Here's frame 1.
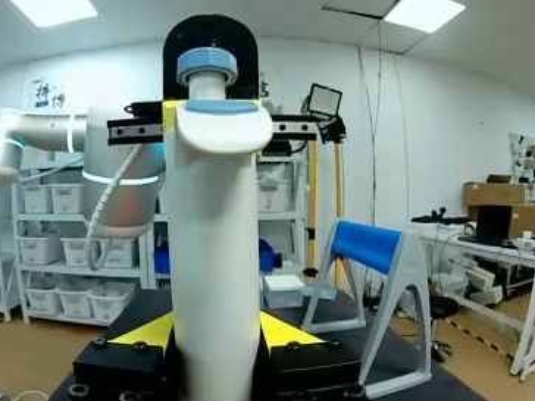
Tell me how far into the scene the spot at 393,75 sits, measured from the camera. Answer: Estimated at 2.97 meters.
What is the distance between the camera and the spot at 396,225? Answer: That's 2.95 meters.
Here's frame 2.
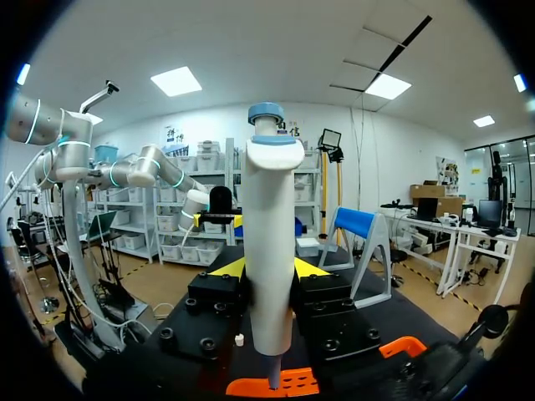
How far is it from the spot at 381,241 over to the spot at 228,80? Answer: Just about 2.54 meters.
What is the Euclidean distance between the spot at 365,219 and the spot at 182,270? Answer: They're about 2.48 meters apart.
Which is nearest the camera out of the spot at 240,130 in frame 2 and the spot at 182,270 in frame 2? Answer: The spot at 182,270 in frame 2, by the look of it.
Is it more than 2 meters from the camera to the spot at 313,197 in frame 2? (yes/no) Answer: Yes.
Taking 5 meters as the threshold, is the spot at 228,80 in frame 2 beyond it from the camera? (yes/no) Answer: No.
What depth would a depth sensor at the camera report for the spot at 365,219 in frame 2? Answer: Depth: 0.44 meters.
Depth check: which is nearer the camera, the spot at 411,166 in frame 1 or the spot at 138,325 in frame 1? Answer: The spot at 138,325 in frame 1 is in front.
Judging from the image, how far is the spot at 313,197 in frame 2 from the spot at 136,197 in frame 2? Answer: Roughly 2.76 meters.
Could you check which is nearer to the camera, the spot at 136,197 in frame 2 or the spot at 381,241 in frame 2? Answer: Closer: the spot at 381,241 in frame 2
